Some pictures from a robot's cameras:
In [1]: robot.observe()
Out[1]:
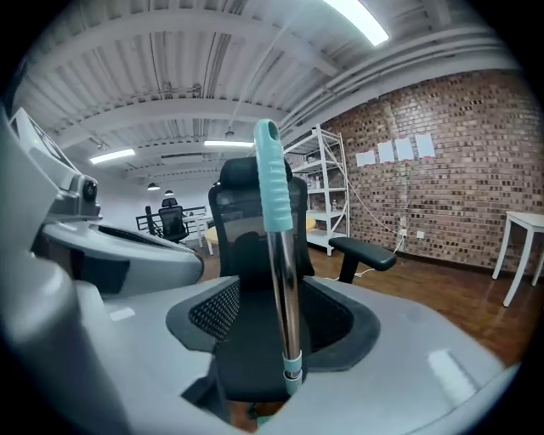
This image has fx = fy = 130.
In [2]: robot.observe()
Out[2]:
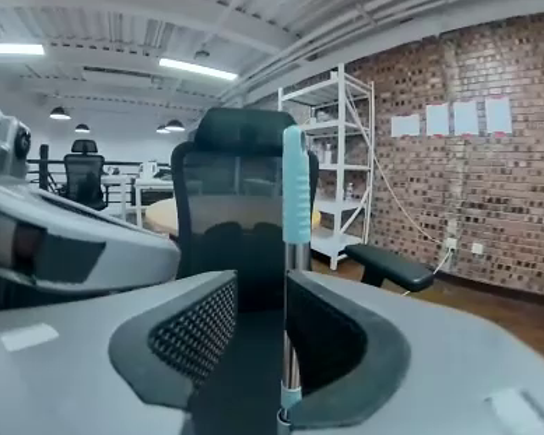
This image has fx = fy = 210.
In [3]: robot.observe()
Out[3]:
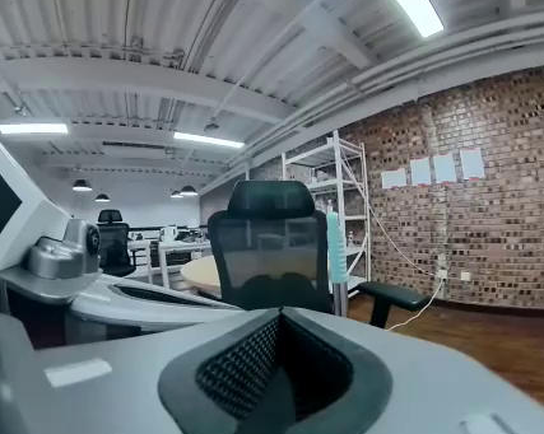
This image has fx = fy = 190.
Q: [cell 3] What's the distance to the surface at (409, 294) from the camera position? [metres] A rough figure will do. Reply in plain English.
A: About 0.4 m.
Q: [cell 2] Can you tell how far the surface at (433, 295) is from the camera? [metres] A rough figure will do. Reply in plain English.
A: Around 1.6 m.
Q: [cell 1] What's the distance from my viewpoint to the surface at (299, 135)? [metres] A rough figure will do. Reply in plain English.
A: 2.8 m from the camera.
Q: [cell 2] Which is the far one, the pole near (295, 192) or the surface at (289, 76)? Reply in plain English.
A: The surface at (289, 76) is further.
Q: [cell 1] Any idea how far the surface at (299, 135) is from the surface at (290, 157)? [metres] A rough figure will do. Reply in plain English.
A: 0.6 m
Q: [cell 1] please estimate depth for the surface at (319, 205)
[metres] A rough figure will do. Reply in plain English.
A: Depth: 2.7 m.
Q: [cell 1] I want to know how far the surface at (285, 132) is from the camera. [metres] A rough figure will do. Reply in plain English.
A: Looks like 3.1 m.
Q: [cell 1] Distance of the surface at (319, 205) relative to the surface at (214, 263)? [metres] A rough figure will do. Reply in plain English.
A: Looks like 2.4 m.
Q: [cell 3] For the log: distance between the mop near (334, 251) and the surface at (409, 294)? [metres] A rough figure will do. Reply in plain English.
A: Estimated: 0.4 m.
